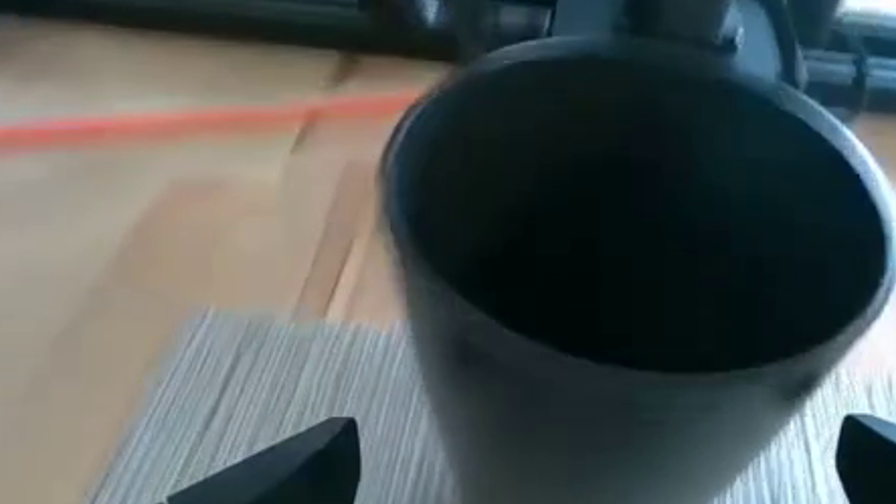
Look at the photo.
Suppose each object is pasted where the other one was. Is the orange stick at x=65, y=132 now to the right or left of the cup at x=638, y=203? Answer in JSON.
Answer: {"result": "right"}
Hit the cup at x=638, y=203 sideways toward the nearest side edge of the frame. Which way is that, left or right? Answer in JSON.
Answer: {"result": "right"}
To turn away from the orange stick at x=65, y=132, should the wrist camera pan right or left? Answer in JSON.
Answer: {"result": "right"}
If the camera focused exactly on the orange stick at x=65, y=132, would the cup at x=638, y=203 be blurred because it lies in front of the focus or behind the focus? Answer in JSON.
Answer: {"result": "in front of the focus"}
